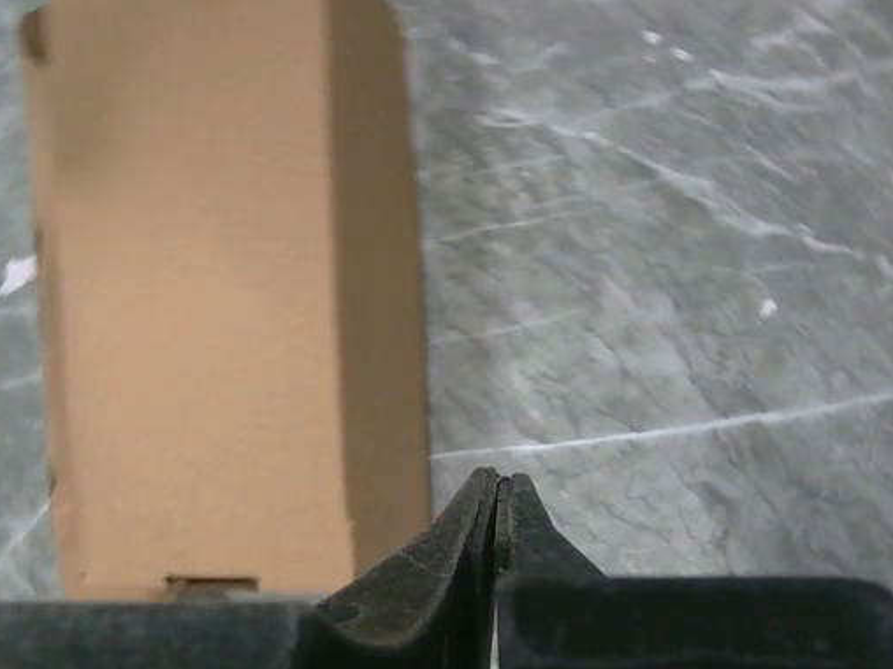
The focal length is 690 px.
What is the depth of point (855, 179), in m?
0.207
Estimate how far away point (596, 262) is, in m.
0.224
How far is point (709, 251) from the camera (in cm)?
21.7
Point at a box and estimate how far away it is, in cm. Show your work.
Location: (231, 327)
Edges: (39, 298), (420, 274)
Span in pixels = √((420 - 39)² + (298 - 274)²) = 382 px
True span ≈ 11.6 cm
Depth = focal length · true span / span in pixels = 690 · 11.6 / 382 = 21.0 cm
